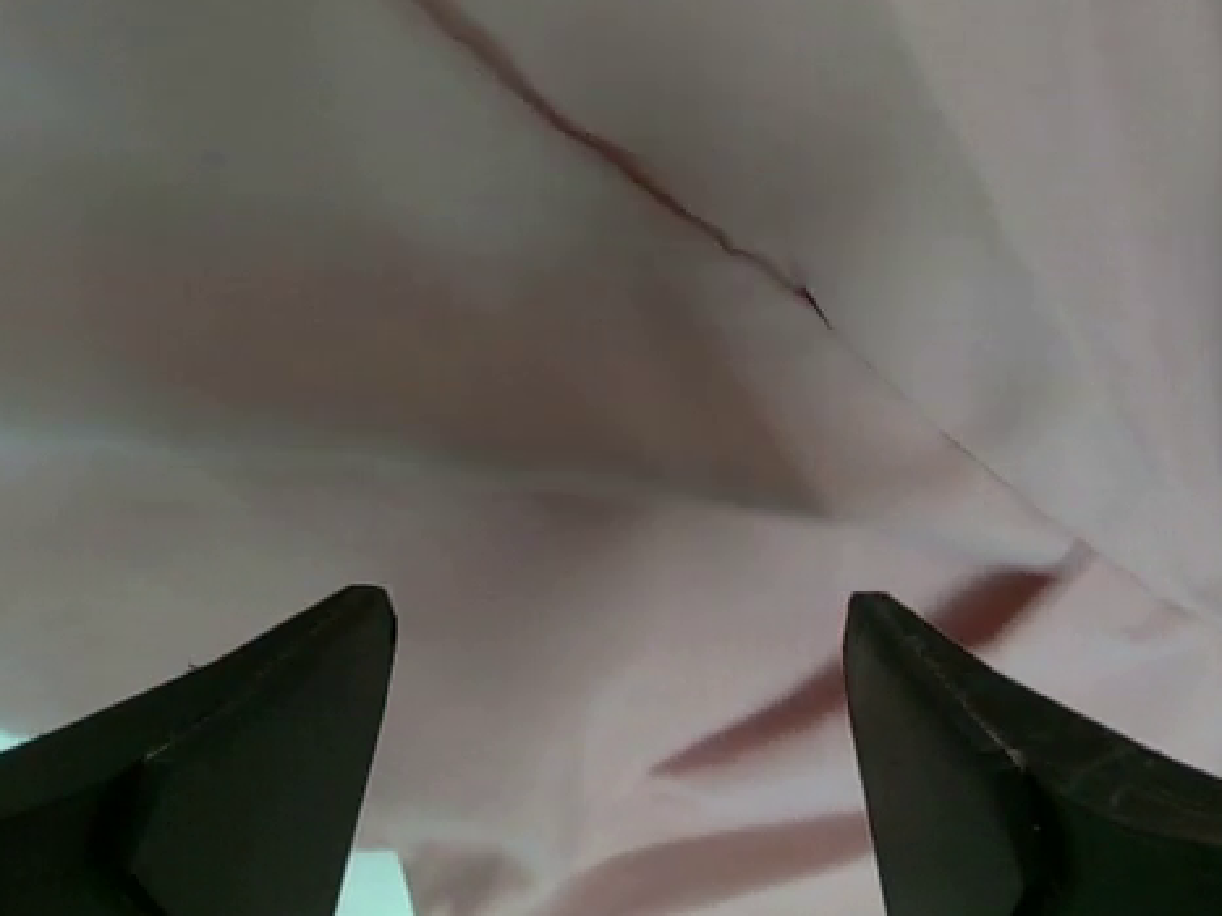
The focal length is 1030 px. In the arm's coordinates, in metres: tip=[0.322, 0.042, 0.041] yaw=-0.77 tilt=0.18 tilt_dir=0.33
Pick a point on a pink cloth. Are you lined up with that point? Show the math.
Pink cloth: pixel (621, 331)
Spot straight below the gripper: (606, 505)
Offset right in the picture ≈ 0.003 m
Offset up in the picture ≈ 0.035 m
Picture right, in the arm's axes = (cos(yaw), sin(yaw)) = (cos(-0.77), sin(-0.77)) = (0.718, -0.696)
Picture up, in the arm's axes = (-sin(yaw), cos(yaw)) = (0.696, 0.718)
Move = offset right × picture right + offset up × picture up = 0.003 × (0.718, -0.696) + 0.035 × (0.696, 0.718) = (0.027, 0.023) m
Goal = tip + move = (0.322, 0.042) + (0.027, 0.023) = (0.349, 0.065) m
Distance to move = √(0.027² + 0.023²) = 0.035 m
Lined up (within 0.02 m)? 0.035 ≥ 0.02, so no
